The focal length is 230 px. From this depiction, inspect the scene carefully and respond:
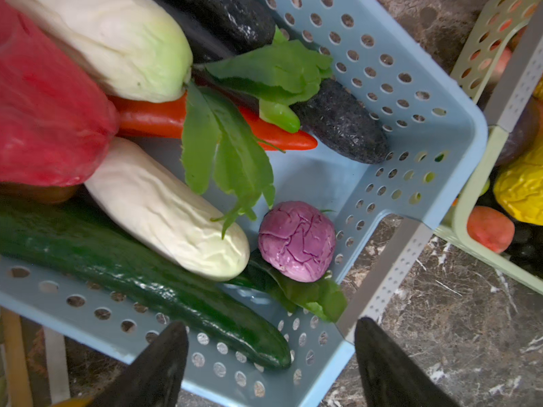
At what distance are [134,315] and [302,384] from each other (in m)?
0.112

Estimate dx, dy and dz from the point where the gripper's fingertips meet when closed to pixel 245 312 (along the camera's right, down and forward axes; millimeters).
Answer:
(-18, 21, 65)

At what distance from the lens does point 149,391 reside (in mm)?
68

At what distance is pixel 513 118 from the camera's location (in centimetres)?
13.1

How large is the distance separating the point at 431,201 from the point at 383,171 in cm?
5.7

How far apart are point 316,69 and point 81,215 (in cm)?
16.4

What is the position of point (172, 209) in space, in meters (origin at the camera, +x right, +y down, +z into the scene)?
(-0.063, 0.004, 0.146)

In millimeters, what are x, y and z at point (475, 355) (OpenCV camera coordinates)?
(236, 165, 263)

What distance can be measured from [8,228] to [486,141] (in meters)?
0.258

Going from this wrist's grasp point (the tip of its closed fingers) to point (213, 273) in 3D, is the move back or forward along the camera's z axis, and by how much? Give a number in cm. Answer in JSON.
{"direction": "forward", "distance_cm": 6.4}

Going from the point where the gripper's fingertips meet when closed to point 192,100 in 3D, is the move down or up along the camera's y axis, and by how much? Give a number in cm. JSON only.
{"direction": "up", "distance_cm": 9.7}

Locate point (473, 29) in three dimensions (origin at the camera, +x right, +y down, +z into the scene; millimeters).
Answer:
(180, -145, 201)

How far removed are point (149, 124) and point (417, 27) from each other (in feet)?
0.778

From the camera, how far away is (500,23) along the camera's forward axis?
174 mm

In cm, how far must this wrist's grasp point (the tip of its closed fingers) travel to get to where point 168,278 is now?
8.1

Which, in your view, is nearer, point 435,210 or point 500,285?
point 435,210

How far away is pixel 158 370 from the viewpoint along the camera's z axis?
0.236 feet

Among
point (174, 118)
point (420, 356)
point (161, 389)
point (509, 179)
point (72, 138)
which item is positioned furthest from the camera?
point (420, 356)

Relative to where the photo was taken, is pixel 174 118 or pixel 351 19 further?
pixel 174 118

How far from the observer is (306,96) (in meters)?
0.138

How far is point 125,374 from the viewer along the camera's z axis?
0.066 m

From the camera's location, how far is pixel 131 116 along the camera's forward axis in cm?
14.3

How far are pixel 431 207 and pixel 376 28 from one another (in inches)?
3.76

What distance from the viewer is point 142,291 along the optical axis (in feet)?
0.451

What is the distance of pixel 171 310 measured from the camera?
0.474 feet

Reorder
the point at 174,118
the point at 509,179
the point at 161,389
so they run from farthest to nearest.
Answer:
1. the point at 509,179
2. the point at 174,118
3. the point at 161,389

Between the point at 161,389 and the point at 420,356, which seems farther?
the point at 420,356
